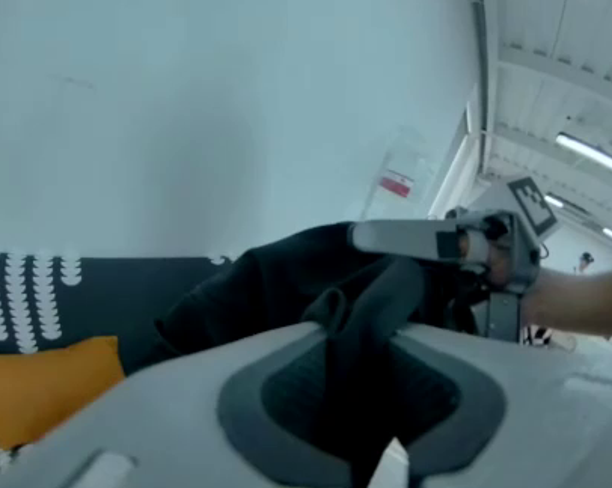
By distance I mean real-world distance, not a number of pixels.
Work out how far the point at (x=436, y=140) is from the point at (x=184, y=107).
My estimate is 2129 millimeters.
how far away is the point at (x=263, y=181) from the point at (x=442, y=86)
Roughly 1745 millimeters.
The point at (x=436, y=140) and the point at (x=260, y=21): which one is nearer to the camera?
The point at (x=260, y=21) is nearer.
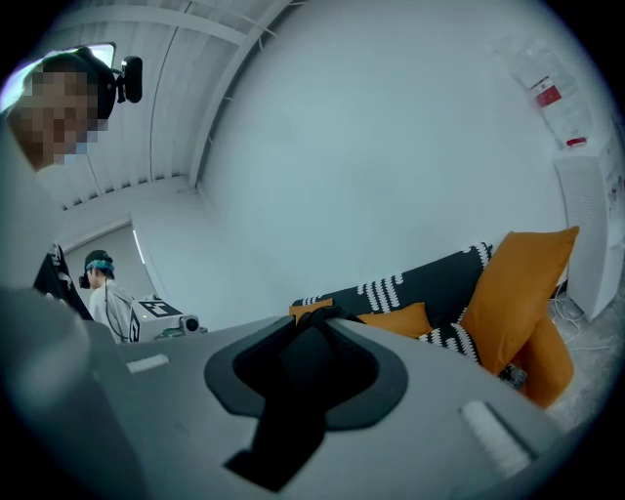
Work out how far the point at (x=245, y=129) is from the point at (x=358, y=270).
My estimate is 1738 millimeters.
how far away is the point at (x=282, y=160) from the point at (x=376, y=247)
Roughly 999 millimeters.
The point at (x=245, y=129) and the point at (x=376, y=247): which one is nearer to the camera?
The point at (x=376, y=247) is nearer.
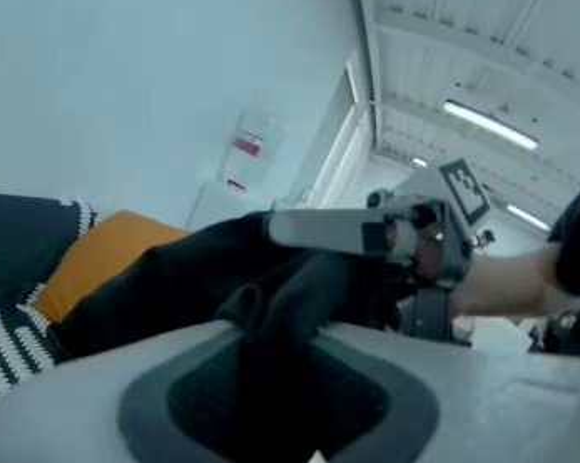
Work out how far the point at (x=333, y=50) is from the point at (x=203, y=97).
My estimate is 1766 millimeters.
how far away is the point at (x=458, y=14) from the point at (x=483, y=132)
Roughly 2559 millimeters.
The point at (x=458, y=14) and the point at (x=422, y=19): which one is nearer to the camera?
The point at (x=458, y=14) is nearer.
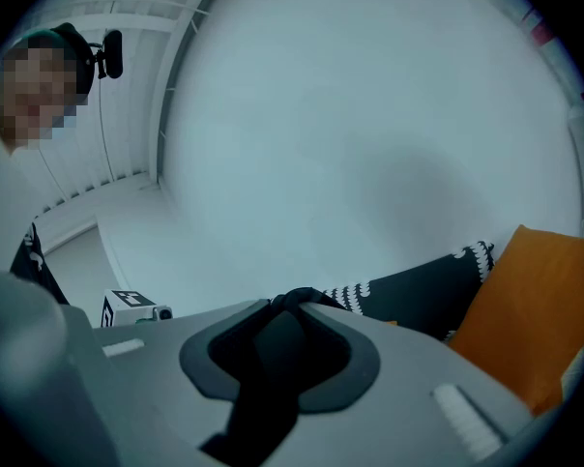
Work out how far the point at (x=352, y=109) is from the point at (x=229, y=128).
My estimate is 758 millimeters.
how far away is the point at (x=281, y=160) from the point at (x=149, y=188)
Roughly 2635 millimeters.
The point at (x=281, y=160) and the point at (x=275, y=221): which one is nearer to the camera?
The point at (x=281, y=160) is nearer.
